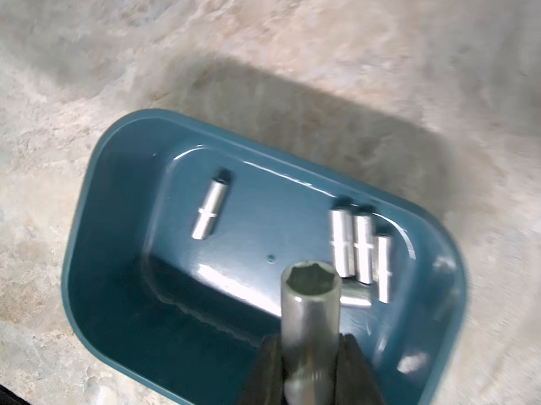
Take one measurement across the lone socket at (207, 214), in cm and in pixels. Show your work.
True span: about 5.3 cm
Edge pixels: (198, 239), (221, 178)
Span in the image = sqrt((221 - 198)^2 + (239 - 178)^2) = 65 px
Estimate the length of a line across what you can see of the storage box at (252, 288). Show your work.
True span: about 24.8 cm
Edge pixels: (72, 222), (448, 361)
Span in the image = sqrt((448 - 72)^2 + (361 - 222)^2) = 401 px
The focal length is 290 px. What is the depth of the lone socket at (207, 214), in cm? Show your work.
Distance from the camera = focal length * true span / span in the image = 290 * 5.3 / 65 = 23.6 cm
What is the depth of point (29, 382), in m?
0.277
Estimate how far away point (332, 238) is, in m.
0.220
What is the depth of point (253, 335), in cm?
23.7
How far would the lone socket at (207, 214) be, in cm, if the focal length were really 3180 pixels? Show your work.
Distance from the camera = focal length * true span / span in the image = 3180 * 5.3 / 65 = 259.3 cm
